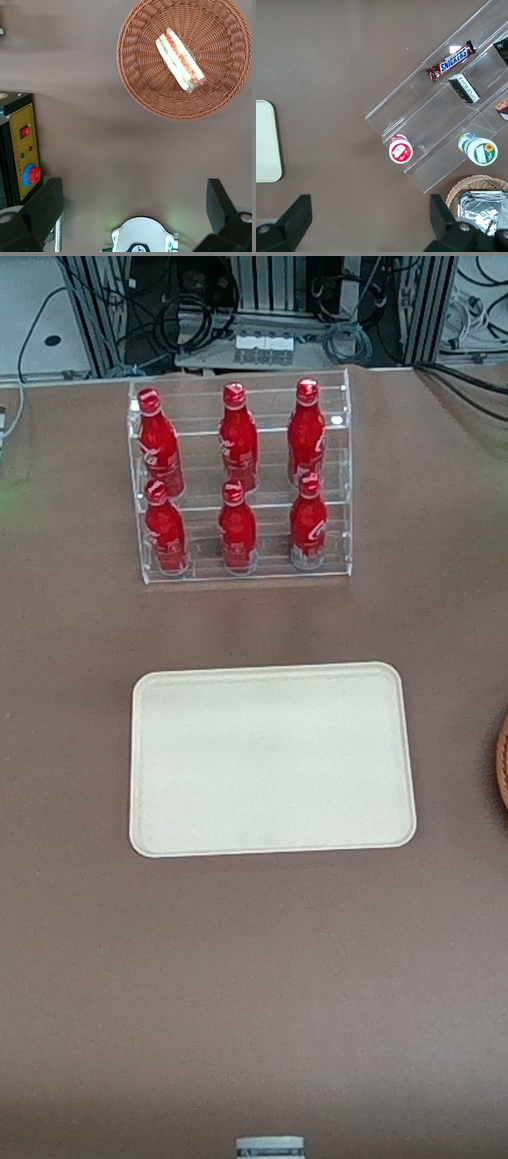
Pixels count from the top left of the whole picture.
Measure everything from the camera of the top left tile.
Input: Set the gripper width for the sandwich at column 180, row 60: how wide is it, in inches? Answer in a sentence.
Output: The sandwich at column 180, row 60 has a width of 2 inches.
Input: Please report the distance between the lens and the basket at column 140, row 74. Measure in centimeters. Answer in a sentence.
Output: The estimated depth of the basket at column 140, row 74 from the camera is 59 centimeters.
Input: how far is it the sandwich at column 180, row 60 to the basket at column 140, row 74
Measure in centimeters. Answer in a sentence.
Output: The direct distance between the sandwich at column 180, row 60 and the basket at column 140, row 74 works out to 13 centimeters.
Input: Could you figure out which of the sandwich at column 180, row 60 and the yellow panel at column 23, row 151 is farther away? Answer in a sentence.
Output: Looking at the sandwich at column 180, row 60 and the yellow panel at column 23, row 151, the one further back is the yellow panel.
